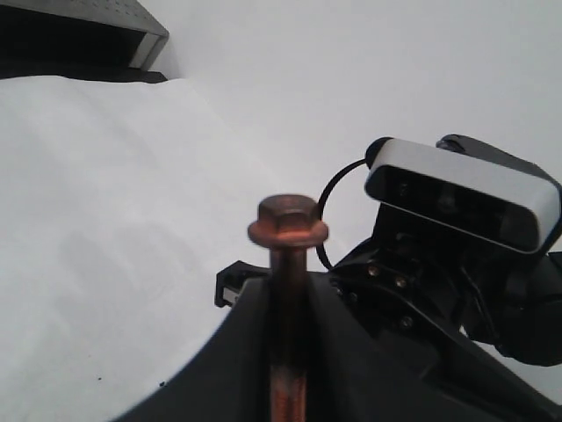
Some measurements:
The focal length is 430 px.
Depth-wise, the surface at x=173, y=54 exceeds the surface at x=19, y=138 by 0.370m.
In this image, the depth of the coppery flange-head bolt seen at x=289, y=230 is roughly 0.108m.
As far as I can tell, the surface at x=277, y=122 is 0.758m from the camera.
Comparing the surface at x=290, y=347 and the surface at x=387, y=36, the more distant object is the surface at x=387, y=36.
